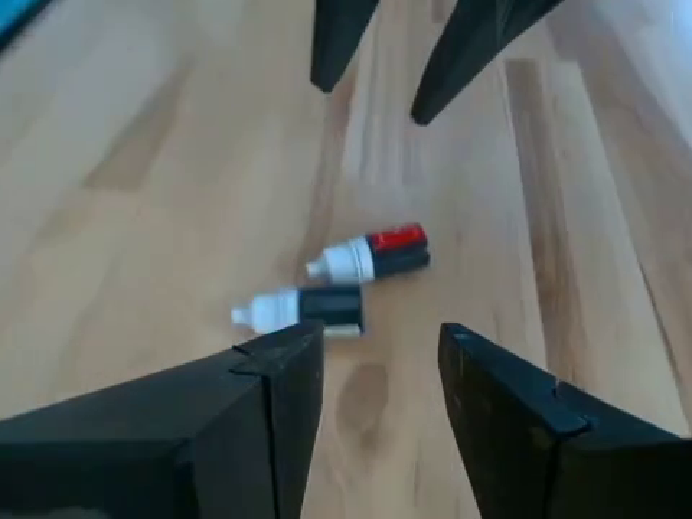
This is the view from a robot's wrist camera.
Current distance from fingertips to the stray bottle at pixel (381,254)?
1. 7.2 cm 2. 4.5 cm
1

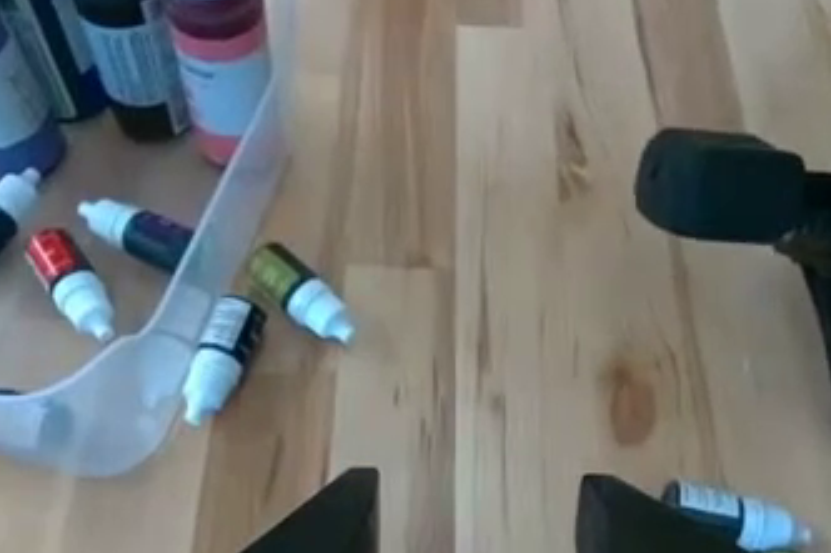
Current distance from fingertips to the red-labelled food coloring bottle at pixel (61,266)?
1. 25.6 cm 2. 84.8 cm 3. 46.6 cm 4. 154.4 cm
1

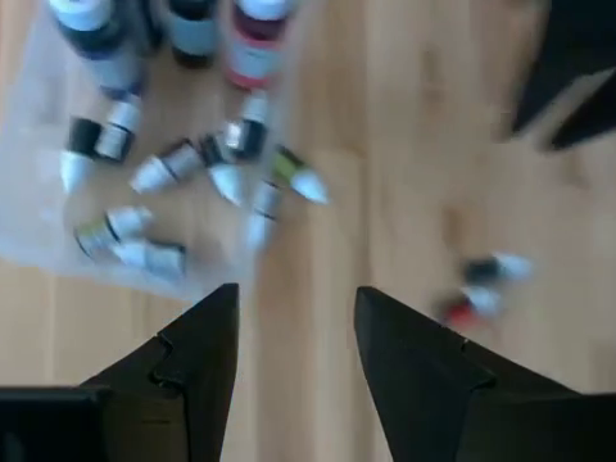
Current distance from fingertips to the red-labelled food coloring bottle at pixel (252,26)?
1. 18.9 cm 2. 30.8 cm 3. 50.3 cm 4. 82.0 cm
1

